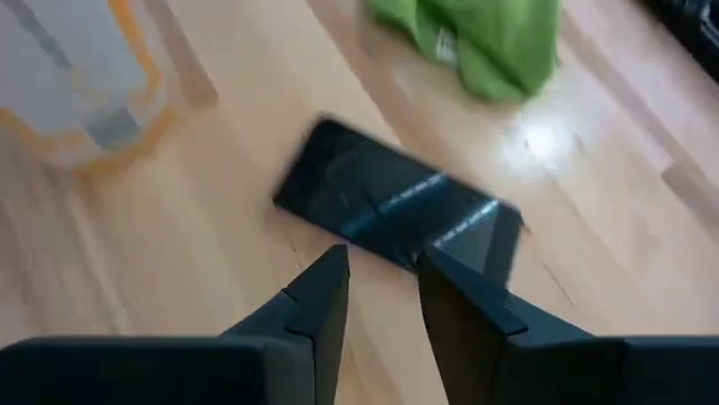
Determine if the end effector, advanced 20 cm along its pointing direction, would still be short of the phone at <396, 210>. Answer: no
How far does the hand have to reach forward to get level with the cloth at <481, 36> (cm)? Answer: about 18.5 cm
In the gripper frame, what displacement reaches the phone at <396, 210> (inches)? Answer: right by 0.4 in, down by 0.9 in, forward by 4.0 in
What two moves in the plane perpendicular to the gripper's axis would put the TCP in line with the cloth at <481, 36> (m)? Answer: right by 0.076 m, up by 0.075 m
